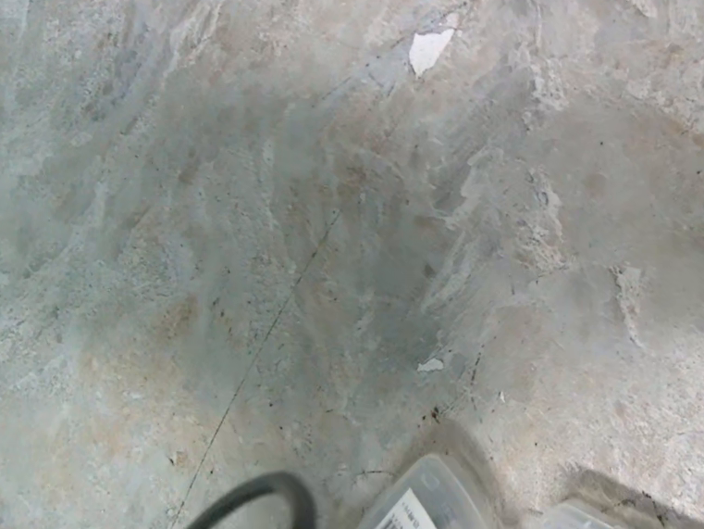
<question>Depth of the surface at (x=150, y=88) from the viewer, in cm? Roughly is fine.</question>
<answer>Approx. 35cm</answer>
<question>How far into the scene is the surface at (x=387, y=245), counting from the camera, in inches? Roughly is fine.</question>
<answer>Approx. 10in</answer>
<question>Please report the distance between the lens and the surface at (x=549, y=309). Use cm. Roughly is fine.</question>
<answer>Approx. 20cm</answer>
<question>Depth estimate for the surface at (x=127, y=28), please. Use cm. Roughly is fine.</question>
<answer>Approx. 37cm</answer>
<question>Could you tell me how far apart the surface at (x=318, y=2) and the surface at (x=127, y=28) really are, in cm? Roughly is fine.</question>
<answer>Approx. 13cm</answer>
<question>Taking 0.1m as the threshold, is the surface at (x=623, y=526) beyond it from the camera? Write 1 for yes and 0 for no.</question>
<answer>1</answer>
